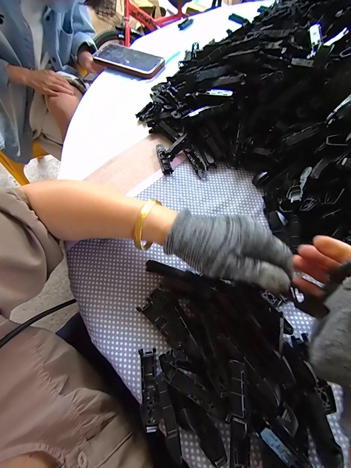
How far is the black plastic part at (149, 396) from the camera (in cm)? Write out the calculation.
Edges: (147, 351), (150, 433)
Actual span: about 8.3 cm
Span in the image = sqrt((150 - 147)^2 + (433 - 351)^2) = 82 px
Focal length: about 220 px
Depth = focal length * actual span / span in the image = 220 * 8.3 / 82 = 22.3 cm
